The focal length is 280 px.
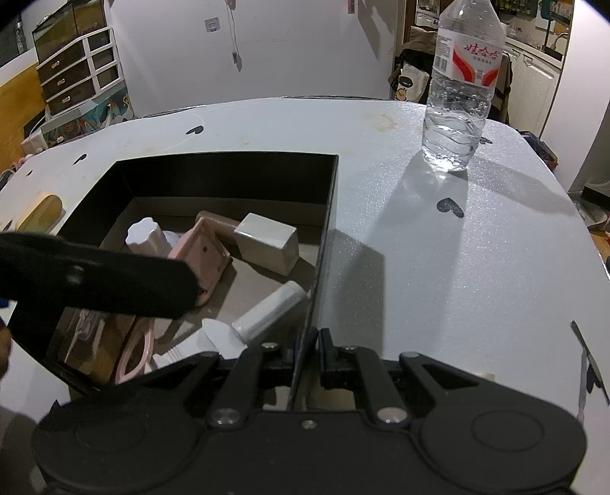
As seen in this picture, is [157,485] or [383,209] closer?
[157,485]

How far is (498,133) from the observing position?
0.341 meters

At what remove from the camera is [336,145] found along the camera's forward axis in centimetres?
30.6

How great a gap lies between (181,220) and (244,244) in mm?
92

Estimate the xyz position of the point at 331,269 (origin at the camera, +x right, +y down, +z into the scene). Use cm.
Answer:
(1.4, 0.4, 20.1)

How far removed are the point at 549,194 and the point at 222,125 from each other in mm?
451

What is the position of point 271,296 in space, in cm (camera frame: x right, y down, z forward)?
(-2.3, 1.8, 15.9)

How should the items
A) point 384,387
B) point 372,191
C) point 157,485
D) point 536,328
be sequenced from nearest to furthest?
point 157,485, point 384,387, point 536,328, point 372,191

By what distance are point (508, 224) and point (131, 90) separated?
4.586 ft

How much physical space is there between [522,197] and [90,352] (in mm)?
413

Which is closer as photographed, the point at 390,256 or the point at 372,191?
the point at 390,256

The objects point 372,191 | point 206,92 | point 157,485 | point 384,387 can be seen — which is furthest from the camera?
point 206,92

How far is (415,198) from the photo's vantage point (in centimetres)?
24.7

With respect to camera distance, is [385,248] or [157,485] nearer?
[157,485]

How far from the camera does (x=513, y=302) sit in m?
0.176

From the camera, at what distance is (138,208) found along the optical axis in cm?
23.4

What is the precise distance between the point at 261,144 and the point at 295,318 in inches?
9.19

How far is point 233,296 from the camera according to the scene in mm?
189

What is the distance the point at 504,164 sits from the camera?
289 millimetres

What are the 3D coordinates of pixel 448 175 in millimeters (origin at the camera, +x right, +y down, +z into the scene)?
(147, -96, 270)

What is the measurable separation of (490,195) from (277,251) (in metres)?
0.231

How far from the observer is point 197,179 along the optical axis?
0.203 meters

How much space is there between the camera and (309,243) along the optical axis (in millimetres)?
215
